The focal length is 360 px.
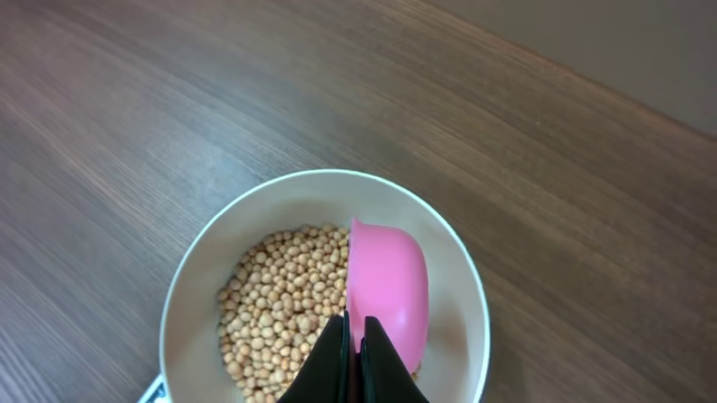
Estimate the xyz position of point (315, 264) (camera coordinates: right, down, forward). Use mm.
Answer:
(-26, 42, 241)

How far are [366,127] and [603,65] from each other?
25.7 cm

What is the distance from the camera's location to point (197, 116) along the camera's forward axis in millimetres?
361

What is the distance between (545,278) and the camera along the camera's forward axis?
11.47 inches

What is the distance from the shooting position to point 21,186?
336 millimetres

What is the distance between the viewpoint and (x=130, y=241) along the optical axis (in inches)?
12.30

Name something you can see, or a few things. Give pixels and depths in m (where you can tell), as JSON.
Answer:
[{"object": "pink scoop", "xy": [390, 279]}, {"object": "bowl", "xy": [184, 284], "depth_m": 0.200}]

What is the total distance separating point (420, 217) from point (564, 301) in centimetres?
16.1

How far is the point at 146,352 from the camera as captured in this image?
0.911 ft

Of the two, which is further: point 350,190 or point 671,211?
point 671,211

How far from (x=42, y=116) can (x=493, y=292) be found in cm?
46.4

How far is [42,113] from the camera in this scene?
0.368m

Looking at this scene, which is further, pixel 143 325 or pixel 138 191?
pixel 138 191

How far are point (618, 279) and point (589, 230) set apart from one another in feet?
0.144

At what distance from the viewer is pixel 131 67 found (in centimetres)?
38.9

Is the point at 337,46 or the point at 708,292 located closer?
the point at 708,292

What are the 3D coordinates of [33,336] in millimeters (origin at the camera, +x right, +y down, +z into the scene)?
(-254, 107, 284)

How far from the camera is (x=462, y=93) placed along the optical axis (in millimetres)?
363
